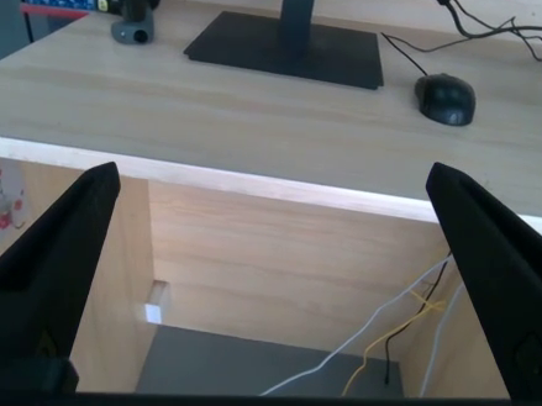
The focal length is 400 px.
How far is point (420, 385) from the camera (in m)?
0.96
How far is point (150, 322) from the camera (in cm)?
101.5
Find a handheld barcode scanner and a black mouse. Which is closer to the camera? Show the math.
Handheld barcode scanner: at (135, 11), depth: about 46.5 cm
Black mouse: at (448, 98), depth: about 37.0 cm
Depths: 37.0 < 46.5
Closer to the camera: black mouse
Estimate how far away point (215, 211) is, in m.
0.85
